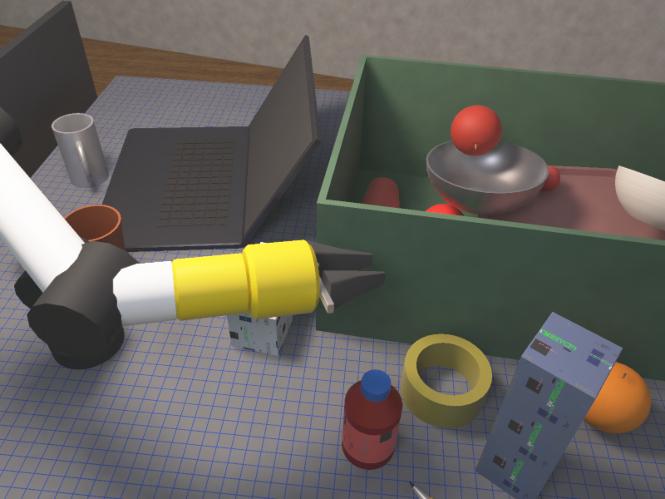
Q1. how far away is the laptop at pixel [216, 170] from the box at pixel [545, 405]
A1. roughly 71.7 centimeters

Q2. Give me the direct distance from the bottle at pixel [371, 421] to the point at [501, 338].
A2. roughly 24.3 centimeters

Q3. Report the depth value at the bottle at pixel [371, 421].
A3. roughly 57.8 centimeters

